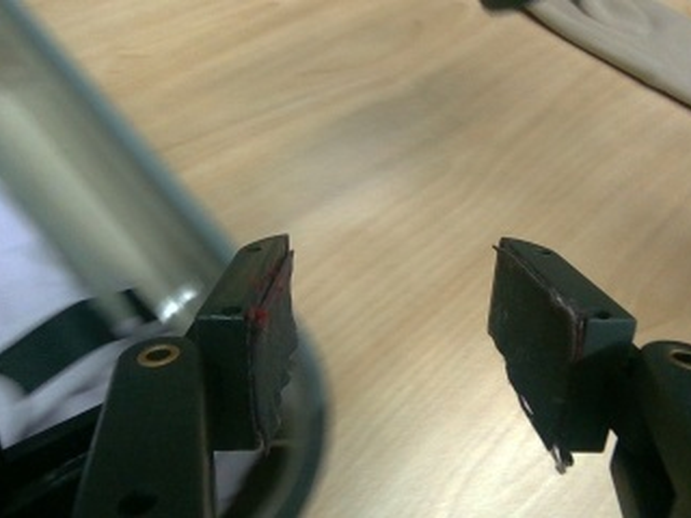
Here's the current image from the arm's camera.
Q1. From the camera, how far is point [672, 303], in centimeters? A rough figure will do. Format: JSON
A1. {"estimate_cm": 25}

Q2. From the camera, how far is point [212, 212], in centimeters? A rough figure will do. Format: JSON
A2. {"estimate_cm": 22}

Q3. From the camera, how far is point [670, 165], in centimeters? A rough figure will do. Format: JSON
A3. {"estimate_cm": 30}

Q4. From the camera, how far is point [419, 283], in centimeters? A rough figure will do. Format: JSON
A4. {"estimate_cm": 23}

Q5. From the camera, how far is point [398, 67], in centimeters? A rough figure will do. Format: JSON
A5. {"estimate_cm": 29}

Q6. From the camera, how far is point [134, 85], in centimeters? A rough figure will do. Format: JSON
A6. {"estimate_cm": 25}

